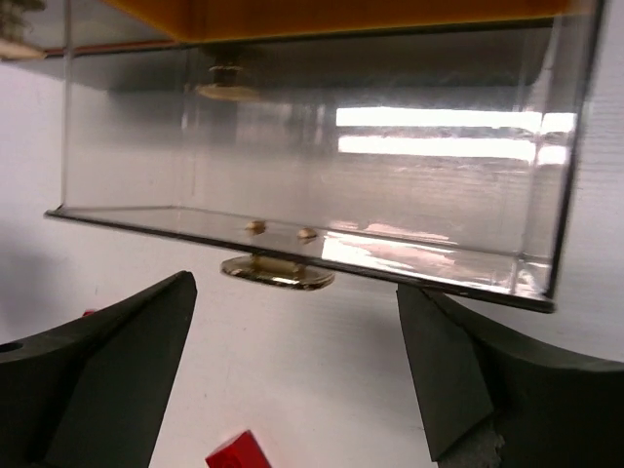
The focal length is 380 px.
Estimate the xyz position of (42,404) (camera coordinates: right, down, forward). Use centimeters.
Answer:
(-4.7, 2.9, 6.6)

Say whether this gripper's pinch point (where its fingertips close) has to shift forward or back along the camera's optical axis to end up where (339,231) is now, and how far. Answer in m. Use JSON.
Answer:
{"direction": "forward", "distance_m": 0.101}

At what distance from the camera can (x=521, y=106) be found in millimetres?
203

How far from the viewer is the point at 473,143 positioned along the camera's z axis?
214 mm

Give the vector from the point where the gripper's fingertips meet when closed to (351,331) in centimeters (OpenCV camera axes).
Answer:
(3.2, 4.4, 10.3)

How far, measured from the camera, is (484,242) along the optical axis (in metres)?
0.215

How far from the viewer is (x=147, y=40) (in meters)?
0.187

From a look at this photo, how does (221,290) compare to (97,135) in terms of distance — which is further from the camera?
(97,135)

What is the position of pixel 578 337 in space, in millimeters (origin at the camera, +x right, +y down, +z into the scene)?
(141, 52, 200)

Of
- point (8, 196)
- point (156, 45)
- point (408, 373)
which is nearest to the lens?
point (156, 45)

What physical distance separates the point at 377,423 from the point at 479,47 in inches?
9.29

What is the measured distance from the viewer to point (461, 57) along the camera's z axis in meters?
0.213

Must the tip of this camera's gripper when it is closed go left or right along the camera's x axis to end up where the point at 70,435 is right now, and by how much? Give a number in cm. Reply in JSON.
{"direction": "left", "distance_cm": 4.1}

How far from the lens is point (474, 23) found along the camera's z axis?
13.9cm

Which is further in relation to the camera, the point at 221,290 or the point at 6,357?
the point at 221,290

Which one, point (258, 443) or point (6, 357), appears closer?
point (6, 357)

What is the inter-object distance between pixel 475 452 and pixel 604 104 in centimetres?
19.1

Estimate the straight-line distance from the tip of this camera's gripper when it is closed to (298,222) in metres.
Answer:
0.116

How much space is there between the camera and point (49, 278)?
1.246 feet

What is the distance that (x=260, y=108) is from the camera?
267 mm

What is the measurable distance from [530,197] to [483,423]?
0.163 metres

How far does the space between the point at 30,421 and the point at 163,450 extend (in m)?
0.321

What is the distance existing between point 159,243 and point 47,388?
0.860ft

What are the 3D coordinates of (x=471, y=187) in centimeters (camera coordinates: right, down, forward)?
(9.0, -3.0, 21.6)

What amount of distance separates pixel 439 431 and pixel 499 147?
6.38 inches

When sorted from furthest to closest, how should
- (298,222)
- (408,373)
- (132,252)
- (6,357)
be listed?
1. (132,252)
2. (298,222)
3. (408,373)
4. (6,357)

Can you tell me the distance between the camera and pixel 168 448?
330 millimetres
